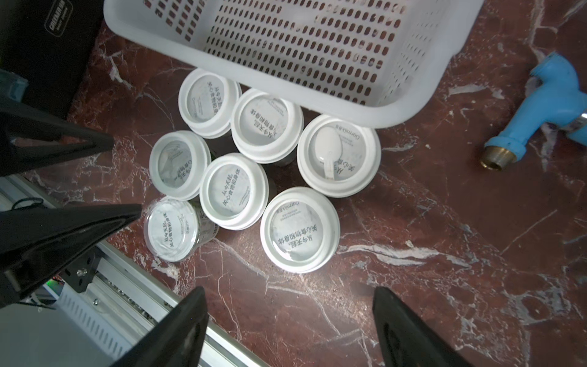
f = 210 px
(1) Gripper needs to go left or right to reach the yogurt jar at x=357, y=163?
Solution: Right.
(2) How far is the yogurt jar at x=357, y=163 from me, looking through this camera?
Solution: 180 millimetres.
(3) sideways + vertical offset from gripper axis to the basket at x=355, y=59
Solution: 80 millimetres to the right, 99 millimetres up.
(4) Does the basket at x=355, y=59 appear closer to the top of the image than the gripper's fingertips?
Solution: Yes.
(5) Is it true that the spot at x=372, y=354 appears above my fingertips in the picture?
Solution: No.
